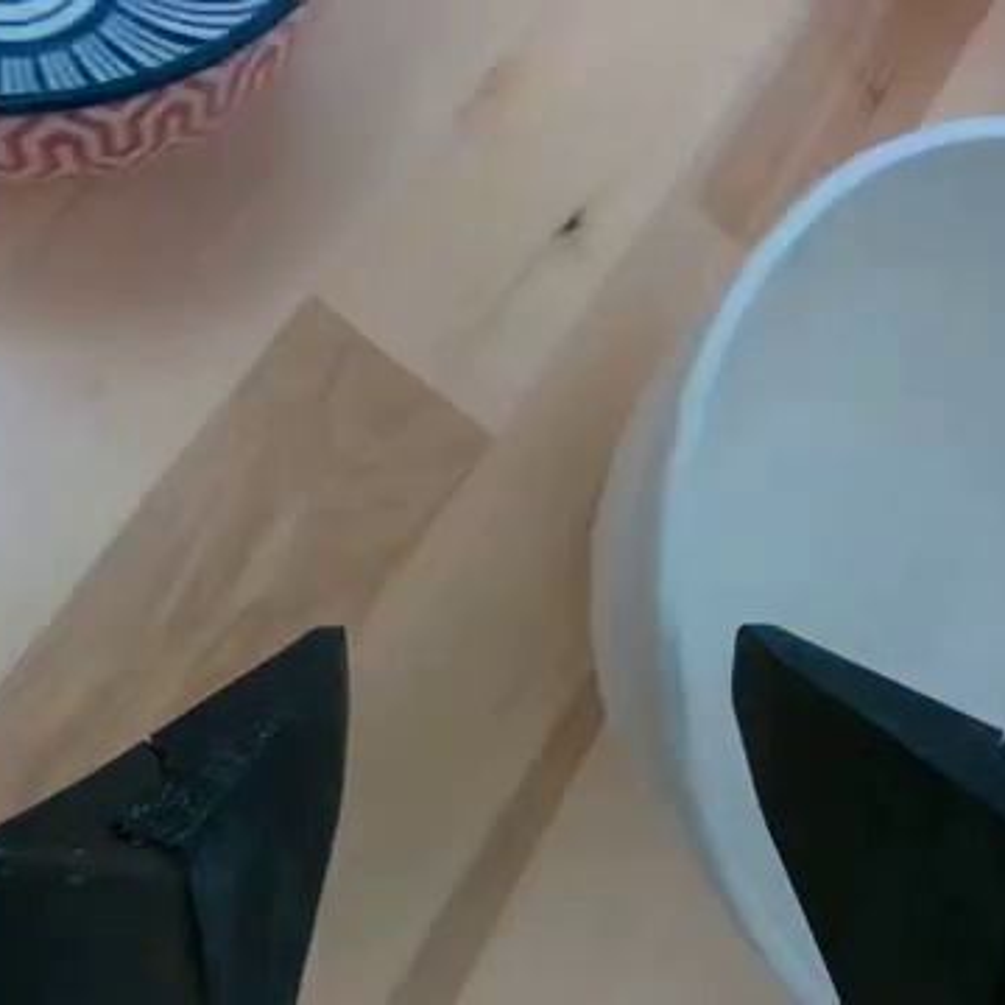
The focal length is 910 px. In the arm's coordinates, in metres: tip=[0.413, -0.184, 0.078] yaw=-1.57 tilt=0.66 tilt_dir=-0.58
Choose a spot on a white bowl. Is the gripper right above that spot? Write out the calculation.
White bowl: at (984, 459)
Spot straight below the gripper: (364, 674)
Gap right in the image ≈ 0.121 m
Gap up in the image ≈ 0.044 m
Image right, in the arm's axes = (cos(yaw), sin(yaw)) = (cos(-1.57), sin(-1.57)) = (0.001, -1.000)
Image up, in the arm's axes = (-sin(yaw), cos(yaw)) = (1.000, 0.001)
Move = gap right * image right + gap up * image up = 0.121 * (0.001, -1.000) + 0.044 * (1.000, 0.001) = (0.044, -0.121) m
Goal = tip + move = (0.413, -0.184) + (0.044, -0.121) = (0.457, -0.305) m
Length of the move = sqrt(0.044^2 + (-0.121)^2) = 0.129 m
Lined up (within 0.02 m)? 0.129 >= 0.02, so no
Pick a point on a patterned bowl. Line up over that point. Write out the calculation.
Patterned bowl: at (163, 73)
Spot straight below the gripper: (364, 674)
Gap right in the image ≈ -0.047 m
Gap up in the image ≈ 0.085 m
Image right, in the arm's axes = (cos(yaw), sin(yaw)) = (cos(-1.57), sin(-1.57)) = (0.001, -1.000)
Image up, in the arm's axes = (-sin(yaw), cos(yaw)) = (1.000, 0.001)
Move = gap right * image right + gap up * image up = -0.047 * (0.001, -1.000) + 0.085 * (1.000, 0.001) = (0.085, 0.047) m
Goal = tip + move = (0.413, -0.184) + (0.085, 0.047) = (0.498, -0.137) m
Length of the move = sqrt(0.085^2 + 0.047^2) = 0.097 m
Lined up before the move (within 0.02 m)? 0.097 >= 0.02, so no
